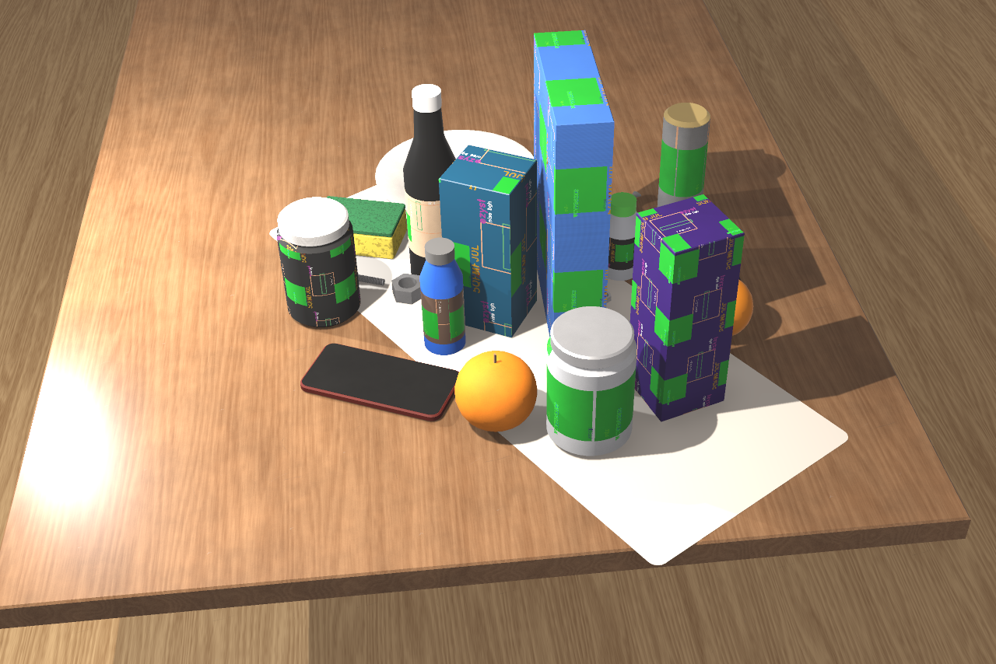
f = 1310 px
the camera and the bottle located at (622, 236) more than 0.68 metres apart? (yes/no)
Yes.
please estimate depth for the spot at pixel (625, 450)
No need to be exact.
1.3 metres.
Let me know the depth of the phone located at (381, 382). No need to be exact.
1.3 metres.
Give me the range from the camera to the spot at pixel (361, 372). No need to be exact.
1.3 metres.
